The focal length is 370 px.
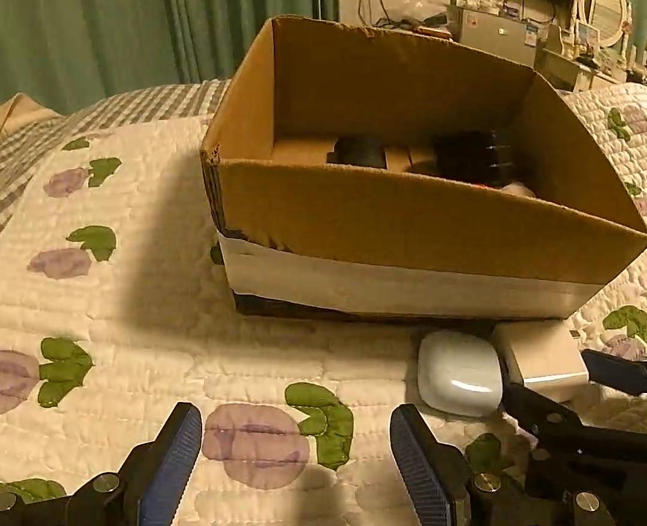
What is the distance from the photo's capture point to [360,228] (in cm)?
14.2

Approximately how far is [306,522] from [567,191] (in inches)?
9.92

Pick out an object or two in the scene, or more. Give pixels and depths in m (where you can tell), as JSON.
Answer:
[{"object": "cardboard box", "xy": [427, 218], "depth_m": 0.137}, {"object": "white charger", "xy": [543, 354], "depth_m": 0.178}, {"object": "floral quilt", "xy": [67, 326], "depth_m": 0.164}, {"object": "mirror", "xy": [603, 5]}, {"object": "white earbud case", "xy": [457, 374], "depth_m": 0.164}]

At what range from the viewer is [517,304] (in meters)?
0.182

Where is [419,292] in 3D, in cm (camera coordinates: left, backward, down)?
(-4.6, -17.2, 1.3)

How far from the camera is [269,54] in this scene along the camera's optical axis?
232mm

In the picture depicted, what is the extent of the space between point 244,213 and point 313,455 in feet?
0.349

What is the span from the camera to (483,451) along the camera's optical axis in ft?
0.497

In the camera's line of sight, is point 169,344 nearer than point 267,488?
No

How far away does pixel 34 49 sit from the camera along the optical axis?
0.756 meters

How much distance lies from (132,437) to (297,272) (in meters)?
0.105

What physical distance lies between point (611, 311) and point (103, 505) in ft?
0.986

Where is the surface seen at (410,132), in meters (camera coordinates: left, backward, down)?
(-0.077, -0.309, -0.117)

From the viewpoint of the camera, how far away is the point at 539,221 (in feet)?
0.445

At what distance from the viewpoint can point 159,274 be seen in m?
0.209

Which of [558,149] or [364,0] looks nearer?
[558,149]

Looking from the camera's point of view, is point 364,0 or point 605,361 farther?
point 364,0

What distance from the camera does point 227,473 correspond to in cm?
13.1
